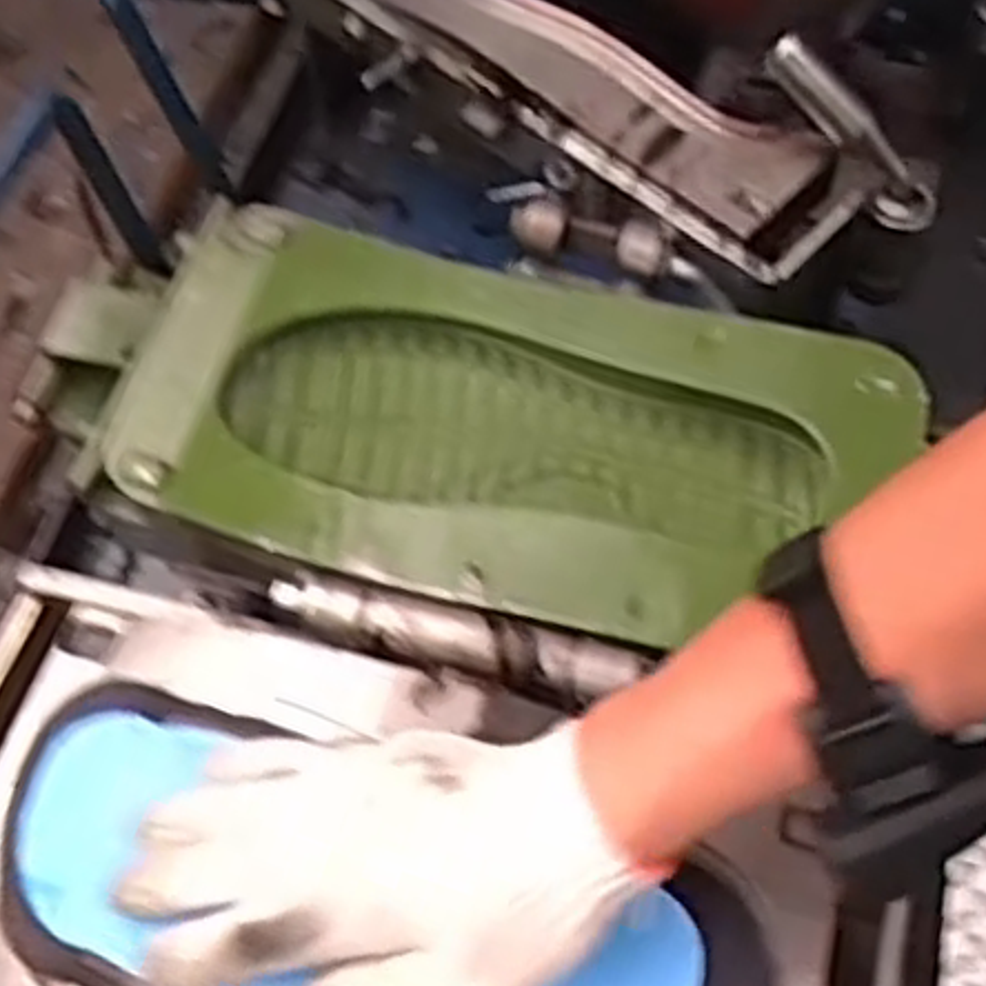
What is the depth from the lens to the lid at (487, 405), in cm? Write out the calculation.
Edges: (45, 336), (837, 514)
Real size parallel to the image plane ≈ 36.4 cm
Apparent size = √((837 - 45)² + (514 - 336)²) = 812 px
Focal length ≈ 1350 px
Distance from the camera = focal length · real size / apparent size = 1350 · 36.4 / 812 = 60.5 cm
